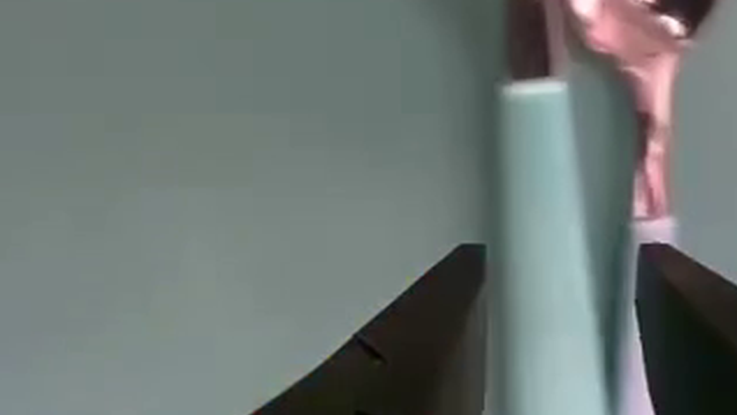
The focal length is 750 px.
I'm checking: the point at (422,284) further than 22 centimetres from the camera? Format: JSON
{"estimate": false}

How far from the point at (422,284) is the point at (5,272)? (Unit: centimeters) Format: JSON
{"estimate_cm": 9.3}

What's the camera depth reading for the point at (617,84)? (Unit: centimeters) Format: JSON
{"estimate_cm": 14.3}

